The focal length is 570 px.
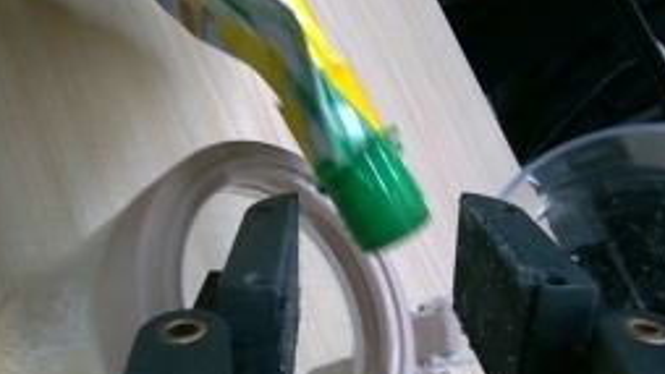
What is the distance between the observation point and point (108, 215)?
0.21 m

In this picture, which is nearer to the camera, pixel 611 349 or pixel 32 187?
pixel 611 349

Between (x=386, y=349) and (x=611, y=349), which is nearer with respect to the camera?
(x=611, y=349)

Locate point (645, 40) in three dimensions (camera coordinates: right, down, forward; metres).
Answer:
(0.620, -0.291, 1.135)

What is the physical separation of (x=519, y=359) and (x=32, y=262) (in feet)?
0.52

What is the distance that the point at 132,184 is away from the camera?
0.727ft

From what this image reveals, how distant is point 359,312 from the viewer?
0.15m

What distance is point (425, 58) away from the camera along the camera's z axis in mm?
504

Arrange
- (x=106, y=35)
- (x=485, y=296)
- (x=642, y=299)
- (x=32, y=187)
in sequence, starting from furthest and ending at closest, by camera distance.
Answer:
1. (x=106, y=35)
2. (x=32, y=187)
3. (x=642, y=299)
4. (x=485, y=296)

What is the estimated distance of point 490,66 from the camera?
1973 millimetres

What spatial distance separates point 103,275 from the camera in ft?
0.35

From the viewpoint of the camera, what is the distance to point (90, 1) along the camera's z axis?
24.7 centimetres

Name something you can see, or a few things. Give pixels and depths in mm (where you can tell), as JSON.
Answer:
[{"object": "clear round container", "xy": [158, 252]}, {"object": "green cap", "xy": [375, 202], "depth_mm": 105}]

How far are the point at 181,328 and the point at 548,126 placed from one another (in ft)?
6.66

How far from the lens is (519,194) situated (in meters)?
0.15

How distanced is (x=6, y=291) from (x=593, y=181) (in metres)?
0.17

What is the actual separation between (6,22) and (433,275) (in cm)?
26.3

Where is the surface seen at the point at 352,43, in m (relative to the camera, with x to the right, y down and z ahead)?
(0.014, -0.103, 0.412)
